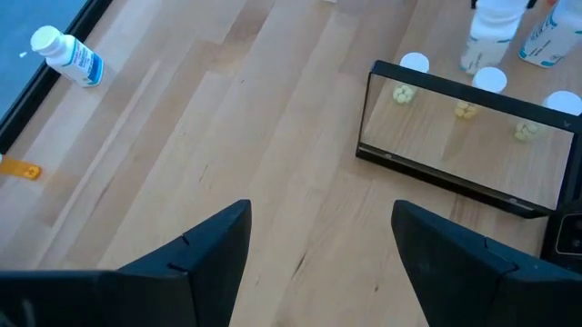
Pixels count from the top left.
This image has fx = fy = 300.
[request] Measured directly from the gripper's fingertips, is the small white-capped bottle at pixel 415,60 more than 19 in away?
[reply] no
[request] Is the gripper's fingertip position past the white cap at pixel 489,80 after moving 4.3 in forward?
[reply] no
[request] To reach the white cap at pixel 489,80, which vertical direction in the picture must the white medicine bottle at pixel 497,13 travel?
[reply] down
